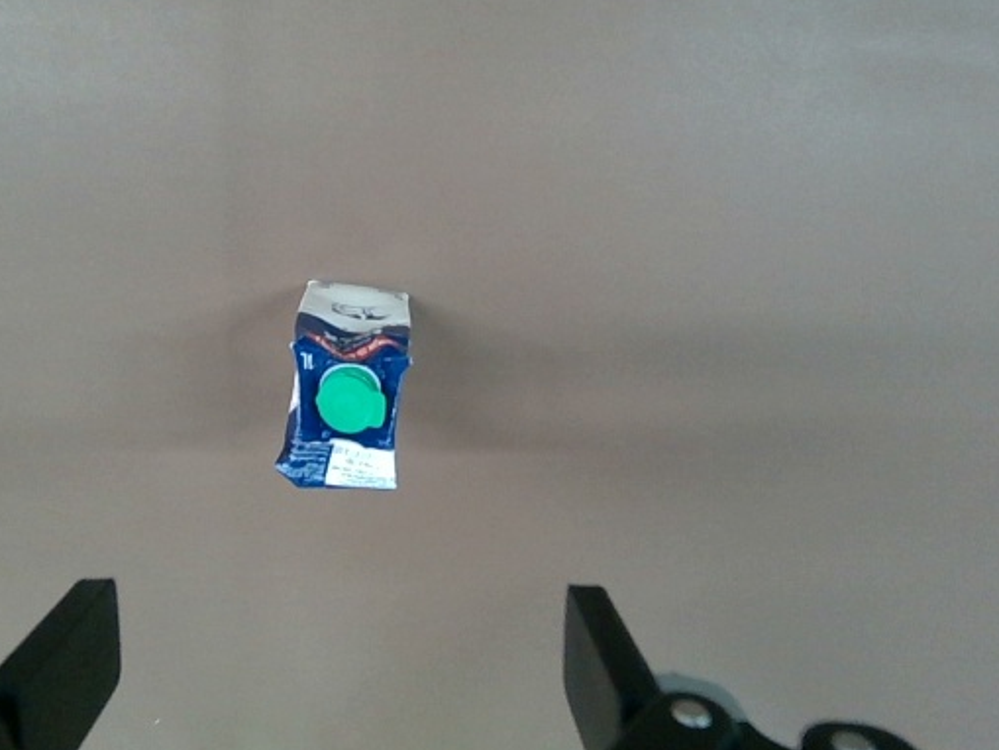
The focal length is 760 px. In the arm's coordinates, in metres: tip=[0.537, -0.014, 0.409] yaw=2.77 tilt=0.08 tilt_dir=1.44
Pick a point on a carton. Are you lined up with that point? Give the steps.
Carton: at (346, 411)
Spot straight below the gripper: (365, 350)
Error right in the image ~ -0.010 m
Error up in the image ~ -0.025 m
Image right, in the arm's axes = (cos(yaw), sin(yaw)) = (cos(2.77), sin(2.77)) = (-0.932, 0.363)
Image up, in the arm's axes = (-sin(yaw), cos(yaw)) = (-0.363, -0.932)
Move = error right * image right + error up * image up = -0.010 * (-0.932, 0.363) + (-0.025) * (-0.363, -0.932) = (0.018, 0.020) m
Goal = tip + move = (0.537, -0.014) + (0.018, 0.020) = (0.555, 0.006) m
Length of the move = sqrt(0.018**2 + 0.020**2) = 0.027 m
Lined up (within 0.02 m)? 0.027 >= 0.02, so no
